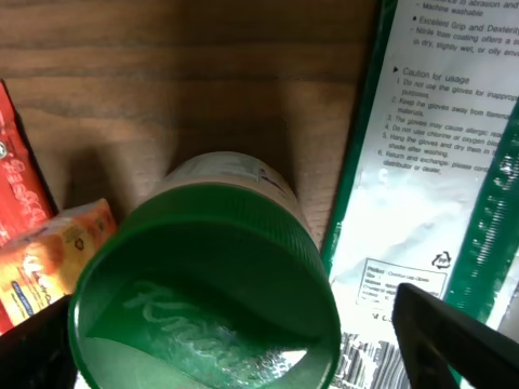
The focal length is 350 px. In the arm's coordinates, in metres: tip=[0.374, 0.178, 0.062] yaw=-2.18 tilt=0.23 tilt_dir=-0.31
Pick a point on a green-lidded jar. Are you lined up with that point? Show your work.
Green-lidded jar: at (207, 292)
Going straight down, the gripper lands at: (229, 321)
Offset right in the image ≈ -0.004 m
Offset up in the image ≈ 0.017 m
Image right, in the arm's axes = (cos(yaw), sin(yaw)) = (cos(-2.18), sin(-2.18)) = (-0.572, -0.820)
Image up, in the arm's axes = (-sin(yaw), cos(yaw)) = (0.820, -0.572)
Move = offset right * image right + offset up * image up = -0.004 * (-0.572, -0.820) + 0.017 * (0.820, -0.572) = (0.016, -0.006) m
Goal = tip + move = (0.374, 0.178) + (0.016, -0.006) = (0.390, 0.172) m
Distance to move = sqrt(0.016^2 + (-0.006)^2) = 0.017 m
Lined up (within 0.02 m)? 0.017 < 0.02, so yes
